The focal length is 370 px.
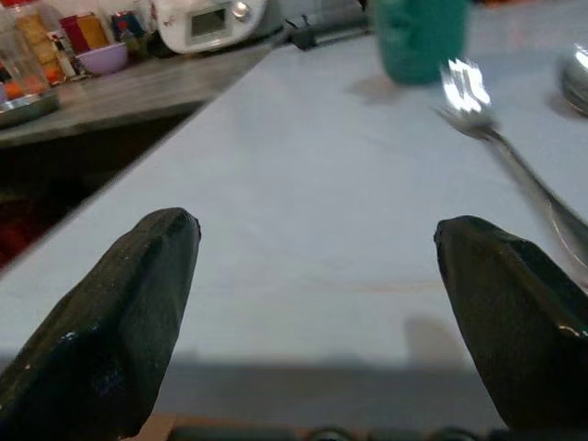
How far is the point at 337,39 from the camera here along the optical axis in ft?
2.189

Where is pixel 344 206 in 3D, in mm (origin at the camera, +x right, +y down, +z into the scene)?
(26, -5, 191)

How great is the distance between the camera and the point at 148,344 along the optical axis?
0.228ft

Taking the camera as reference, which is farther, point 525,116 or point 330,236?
point 525,116

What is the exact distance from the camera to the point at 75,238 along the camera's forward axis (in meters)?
0.227

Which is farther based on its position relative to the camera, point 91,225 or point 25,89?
point 25,89

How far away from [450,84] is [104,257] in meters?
0.260

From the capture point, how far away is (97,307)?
0.194 feet

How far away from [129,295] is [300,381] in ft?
0.268

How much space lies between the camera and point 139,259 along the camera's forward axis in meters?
0.069

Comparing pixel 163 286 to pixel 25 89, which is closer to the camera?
pixel 163 286

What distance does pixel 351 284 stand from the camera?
145 mm

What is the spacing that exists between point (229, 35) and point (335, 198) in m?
0.754

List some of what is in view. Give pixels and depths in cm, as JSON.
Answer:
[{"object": "white table", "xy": [304, 247], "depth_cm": 17.0}, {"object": "fork", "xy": [480, 122], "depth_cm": 23.5}]

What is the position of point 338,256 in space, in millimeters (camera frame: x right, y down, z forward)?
(19, 17, 160)

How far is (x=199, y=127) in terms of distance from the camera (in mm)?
383

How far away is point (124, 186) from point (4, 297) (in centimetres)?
11.8

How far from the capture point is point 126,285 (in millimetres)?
63
